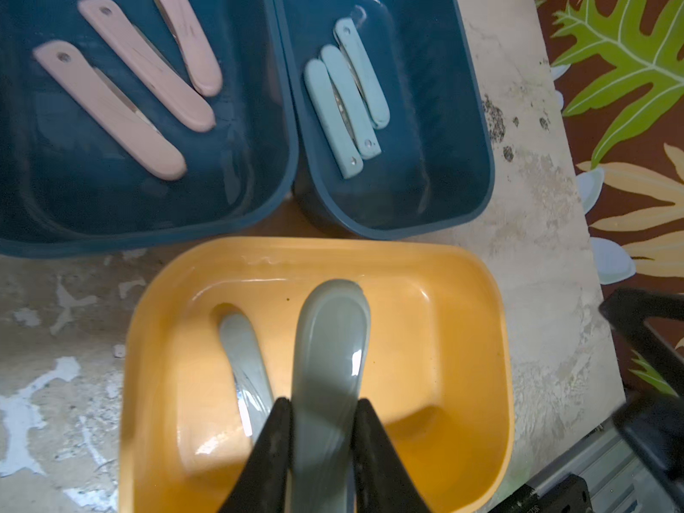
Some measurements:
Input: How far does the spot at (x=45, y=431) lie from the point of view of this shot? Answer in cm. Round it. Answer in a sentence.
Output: From the viewpoint of this photo, the spot at (x=45, y=431) is 15 cm away.
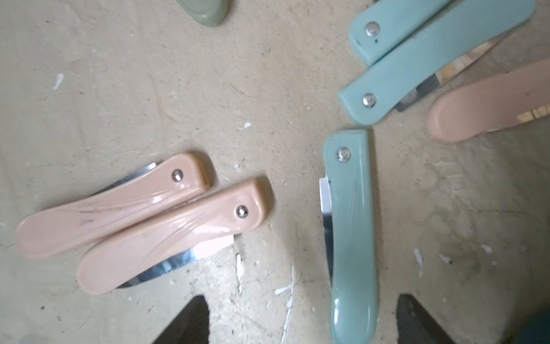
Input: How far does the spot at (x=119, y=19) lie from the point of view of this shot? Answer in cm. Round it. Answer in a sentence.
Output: From the viewpoint of this photo, the spot at (x=119, y=19) is 15 cm away.
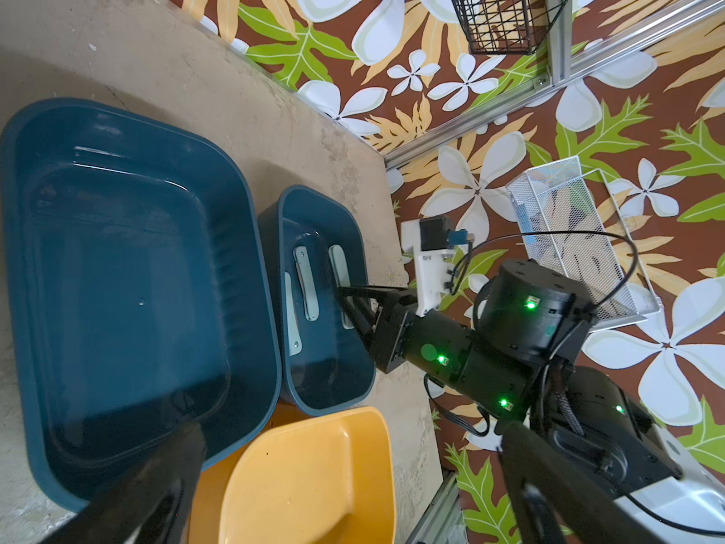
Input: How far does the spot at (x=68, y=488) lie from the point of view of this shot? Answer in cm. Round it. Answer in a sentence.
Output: From the viewpoint of this photo, the spot at (x=68, y=488) is 16 cm away.
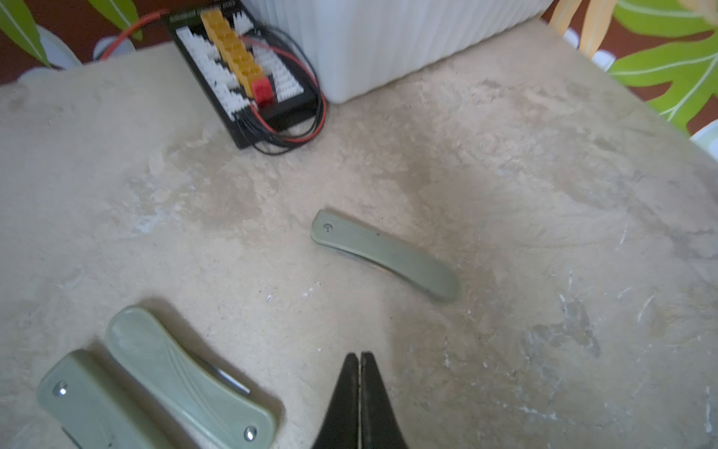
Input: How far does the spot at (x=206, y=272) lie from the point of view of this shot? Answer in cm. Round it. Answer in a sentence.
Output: From the viewpoint of this photo, the spot at (x=206, y=272) is 15 cm away.
